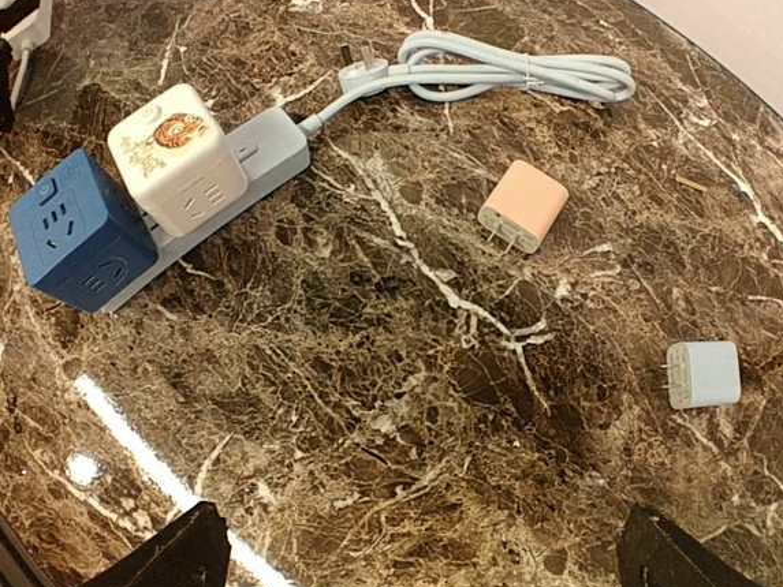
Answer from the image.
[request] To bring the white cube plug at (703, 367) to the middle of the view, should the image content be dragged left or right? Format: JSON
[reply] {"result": "left"}
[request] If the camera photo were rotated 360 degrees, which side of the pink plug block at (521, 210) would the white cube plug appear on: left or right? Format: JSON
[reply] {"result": "right"}
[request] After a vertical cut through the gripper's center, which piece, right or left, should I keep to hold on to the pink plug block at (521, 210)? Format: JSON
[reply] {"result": "right"}
